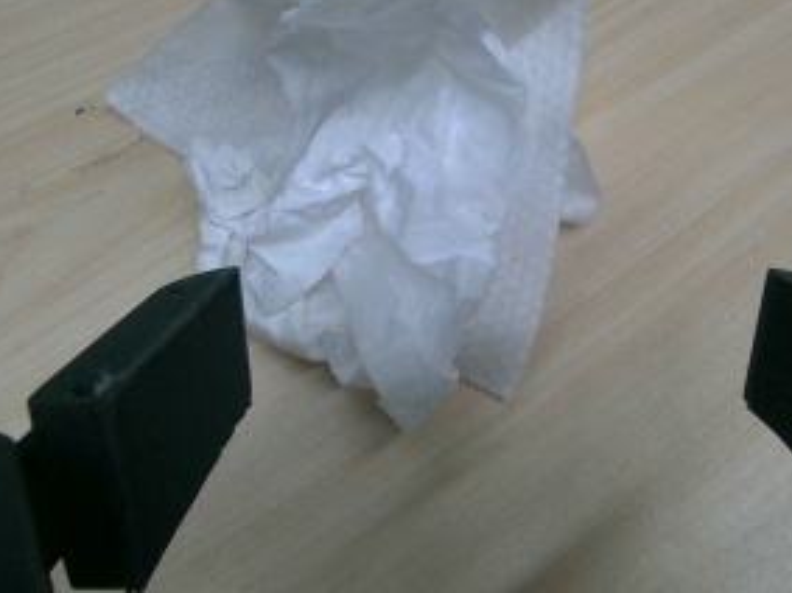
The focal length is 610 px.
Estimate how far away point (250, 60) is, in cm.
19.8
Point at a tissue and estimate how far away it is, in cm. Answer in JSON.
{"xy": [390, 160], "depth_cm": 13.6}
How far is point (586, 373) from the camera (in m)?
0.143
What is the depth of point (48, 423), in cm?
6.1
